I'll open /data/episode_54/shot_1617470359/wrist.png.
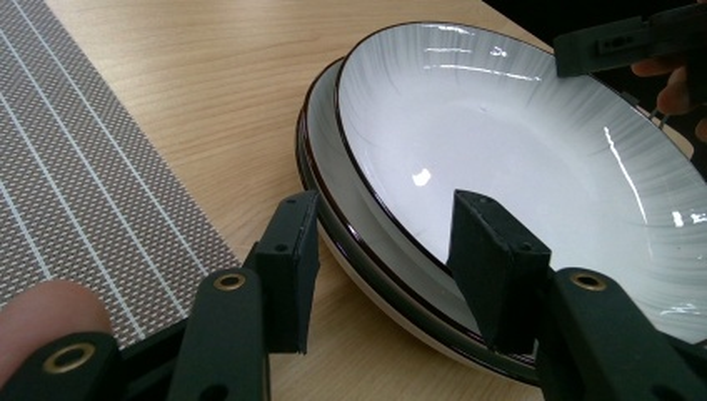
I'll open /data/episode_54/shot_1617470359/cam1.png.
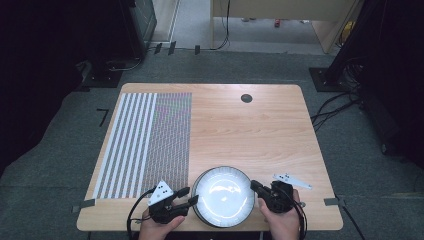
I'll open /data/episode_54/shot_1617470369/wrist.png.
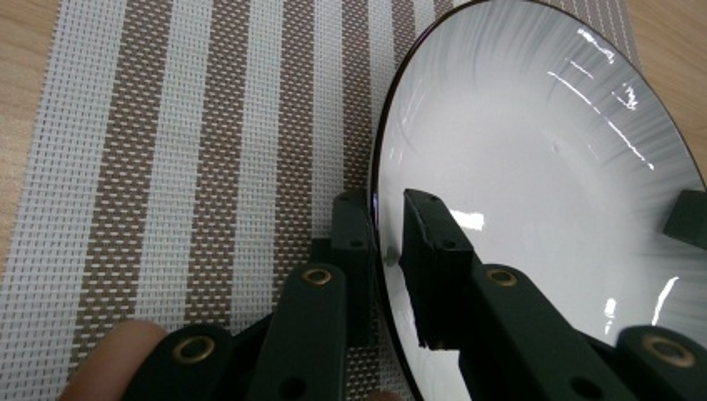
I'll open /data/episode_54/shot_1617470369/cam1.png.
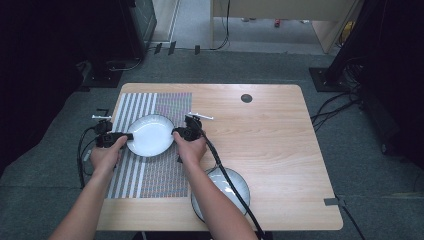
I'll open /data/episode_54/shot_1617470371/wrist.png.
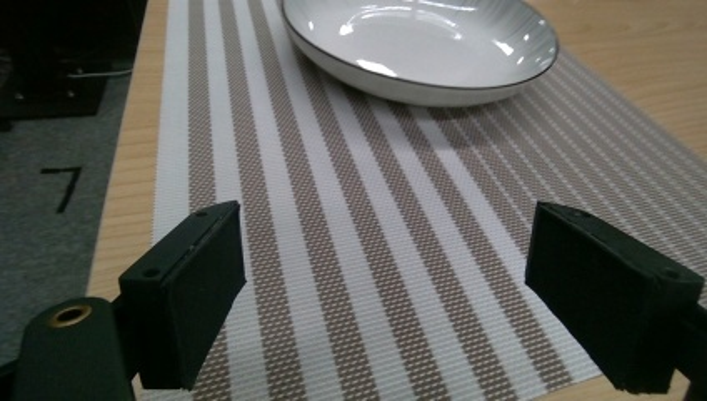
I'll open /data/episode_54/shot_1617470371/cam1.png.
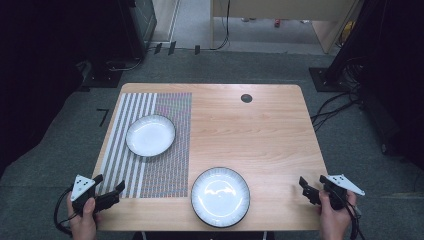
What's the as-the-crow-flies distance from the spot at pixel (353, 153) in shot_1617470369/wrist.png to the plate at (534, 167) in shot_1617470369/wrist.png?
Approx. 8.6 centimeters

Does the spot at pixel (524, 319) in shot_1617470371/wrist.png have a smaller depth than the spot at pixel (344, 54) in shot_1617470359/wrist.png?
Yes

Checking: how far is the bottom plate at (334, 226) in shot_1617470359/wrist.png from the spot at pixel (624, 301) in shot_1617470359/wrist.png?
Approx. 6.9 centimeters

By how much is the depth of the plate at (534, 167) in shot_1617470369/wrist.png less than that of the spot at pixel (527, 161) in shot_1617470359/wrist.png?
4.5 centimeters

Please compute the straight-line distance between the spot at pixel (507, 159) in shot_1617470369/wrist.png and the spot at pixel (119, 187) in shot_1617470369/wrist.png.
Approx. 13.6 centimeters

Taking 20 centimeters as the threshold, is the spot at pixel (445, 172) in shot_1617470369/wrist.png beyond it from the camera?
No

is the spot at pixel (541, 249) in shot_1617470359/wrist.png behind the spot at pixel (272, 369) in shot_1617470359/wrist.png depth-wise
No

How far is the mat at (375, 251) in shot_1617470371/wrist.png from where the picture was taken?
Approx. 15.1 centimeters

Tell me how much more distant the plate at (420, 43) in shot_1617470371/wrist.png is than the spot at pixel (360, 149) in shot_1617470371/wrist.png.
Approx. 7.7 centimeters

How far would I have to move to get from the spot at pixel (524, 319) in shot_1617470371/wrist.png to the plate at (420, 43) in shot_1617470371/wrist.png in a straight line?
Approx. 20.7 centimeters

